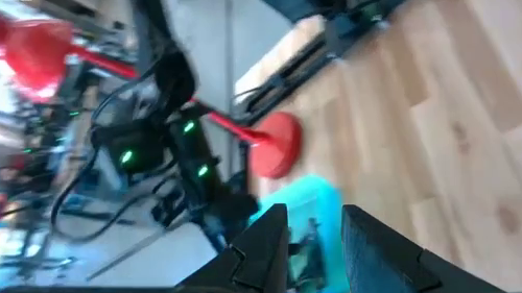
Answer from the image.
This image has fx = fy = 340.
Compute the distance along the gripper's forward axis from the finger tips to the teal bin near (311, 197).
407 mm.
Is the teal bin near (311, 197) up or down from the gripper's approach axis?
Down.
